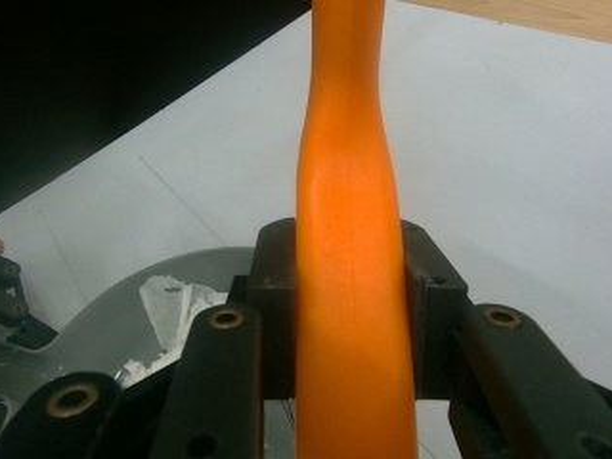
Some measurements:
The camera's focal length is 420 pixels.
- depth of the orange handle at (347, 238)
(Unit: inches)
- 3.4in
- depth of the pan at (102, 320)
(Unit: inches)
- 9.0in
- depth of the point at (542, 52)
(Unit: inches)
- 12.3in
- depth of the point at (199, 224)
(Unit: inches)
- 11.5in
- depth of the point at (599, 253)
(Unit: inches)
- 8.1in
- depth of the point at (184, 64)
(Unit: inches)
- 17.4in
